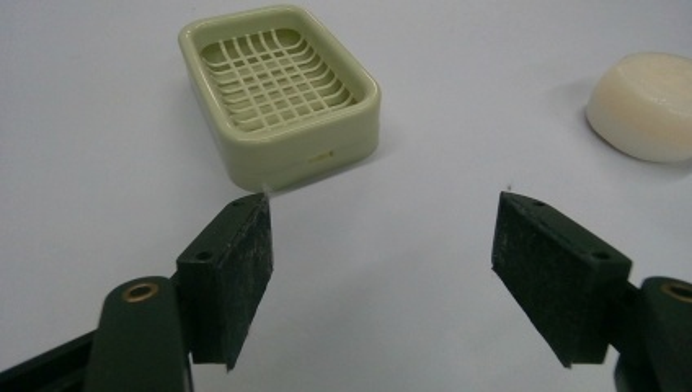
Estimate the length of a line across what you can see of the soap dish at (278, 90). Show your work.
Physical span ≈ 8.5 cm
Edges: (207, 118), (354, 60)
Span in the image = √((354 - 207)² + (118 - 60)²) = 158 px
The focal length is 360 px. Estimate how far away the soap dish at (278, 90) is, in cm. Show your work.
Distance = focal length × physical span / span in the image = 360 × 8.5 / 158 = 19.4 cm
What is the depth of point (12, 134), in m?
0.197
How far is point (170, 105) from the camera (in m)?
0.218
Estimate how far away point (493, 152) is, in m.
0.202
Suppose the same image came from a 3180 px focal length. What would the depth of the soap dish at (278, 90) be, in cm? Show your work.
Distance = focal length × physical span / span in the image = 3180 × 8.5 / 158 = 171.1 cm
